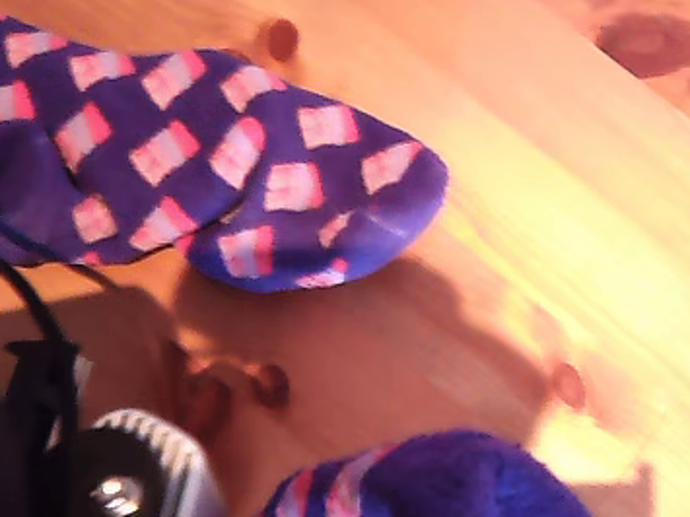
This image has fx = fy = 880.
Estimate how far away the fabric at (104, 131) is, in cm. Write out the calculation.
True size ≈ 7.3 cm
Endpoints: (73, 259), (124, 54)
Apparent size = √((124 - 73)² + (259 - 54)²) = 211 px
Distance from the camera = focal length × true size / apparent size = 880 × 7.3 / 211 = 30.4 cm
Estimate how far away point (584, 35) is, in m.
0.34
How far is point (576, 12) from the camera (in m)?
0.34
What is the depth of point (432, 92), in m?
0.33
